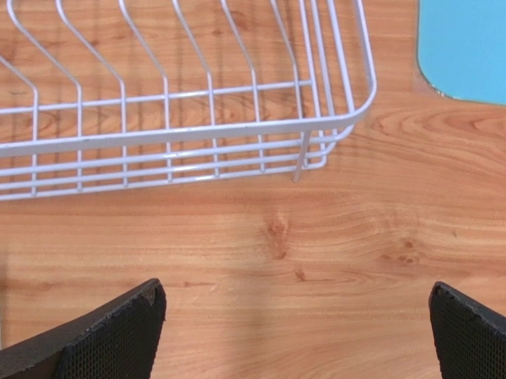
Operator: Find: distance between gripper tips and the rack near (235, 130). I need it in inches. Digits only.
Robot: 3.9
